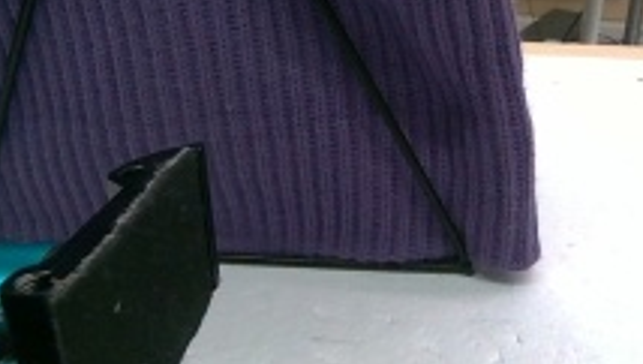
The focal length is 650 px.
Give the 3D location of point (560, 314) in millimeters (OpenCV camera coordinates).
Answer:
(82, 45, 216)

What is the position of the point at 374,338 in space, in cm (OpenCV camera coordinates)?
(1.8, 5.1, 21.4)

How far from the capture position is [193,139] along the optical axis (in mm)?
224

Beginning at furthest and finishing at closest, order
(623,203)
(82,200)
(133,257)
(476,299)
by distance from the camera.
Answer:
(623,203), (82,200), (476,299), (133,257)

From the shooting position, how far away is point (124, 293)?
7.8 cm

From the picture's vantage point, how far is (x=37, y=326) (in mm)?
67

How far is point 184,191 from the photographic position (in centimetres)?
9.2

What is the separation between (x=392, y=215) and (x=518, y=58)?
71mm

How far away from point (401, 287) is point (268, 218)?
2.11 inches

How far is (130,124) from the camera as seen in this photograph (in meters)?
0.226

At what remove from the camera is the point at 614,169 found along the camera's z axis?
294 mm

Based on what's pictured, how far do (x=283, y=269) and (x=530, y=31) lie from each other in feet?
7.018

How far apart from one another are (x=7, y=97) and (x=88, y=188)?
40 millimetres

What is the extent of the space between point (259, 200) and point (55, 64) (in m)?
0.080

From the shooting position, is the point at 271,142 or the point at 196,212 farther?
the point at 271,142

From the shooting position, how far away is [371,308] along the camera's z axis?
8.91 inches

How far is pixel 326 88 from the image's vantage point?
0.697 ft

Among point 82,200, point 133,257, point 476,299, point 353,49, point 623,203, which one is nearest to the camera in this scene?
point 133,257

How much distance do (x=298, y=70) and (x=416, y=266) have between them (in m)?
0.085

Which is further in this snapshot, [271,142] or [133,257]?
[271,142]

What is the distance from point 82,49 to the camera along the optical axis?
21.8cm

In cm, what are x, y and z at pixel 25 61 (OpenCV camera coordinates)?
(-9.6, -4.0, 22.6)
